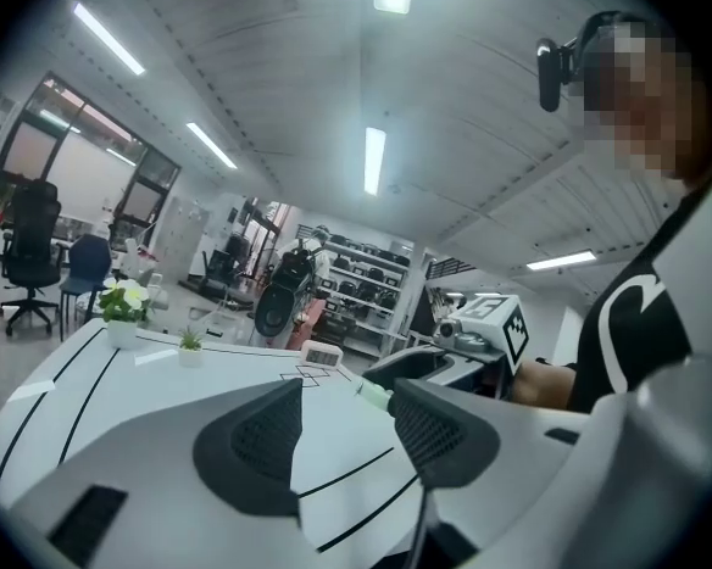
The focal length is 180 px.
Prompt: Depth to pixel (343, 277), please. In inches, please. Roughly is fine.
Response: 145in from the camera.

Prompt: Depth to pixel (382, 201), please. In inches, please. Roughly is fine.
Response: 126in from the camera.

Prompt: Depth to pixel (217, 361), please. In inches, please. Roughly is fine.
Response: 15in from the camera.

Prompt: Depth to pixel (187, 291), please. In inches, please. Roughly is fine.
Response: 115in from the camera.

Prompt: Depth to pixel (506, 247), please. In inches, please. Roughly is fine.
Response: 115in from the camera.

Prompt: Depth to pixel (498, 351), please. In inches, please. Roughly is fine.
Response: 6in from the camera.

